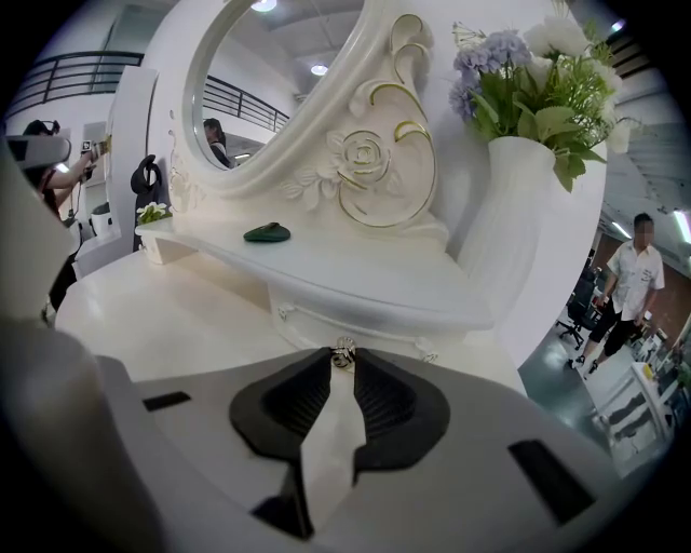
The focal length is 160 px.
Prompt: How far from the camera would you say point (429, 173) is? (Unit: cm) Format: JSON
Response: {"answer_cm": 15.5}

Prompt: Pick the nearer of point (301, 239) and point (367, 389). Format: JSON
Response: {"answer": "point (367, 389)"}

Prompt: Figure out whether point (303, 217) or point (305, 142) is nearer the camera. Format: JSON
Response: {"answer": "point (305, 142)"}

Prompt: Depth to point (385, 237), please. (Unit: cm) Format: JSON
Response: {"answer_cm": 20.4}

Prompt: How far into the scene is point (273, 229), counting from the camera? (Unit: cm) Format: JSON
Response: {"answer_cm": 18.2}

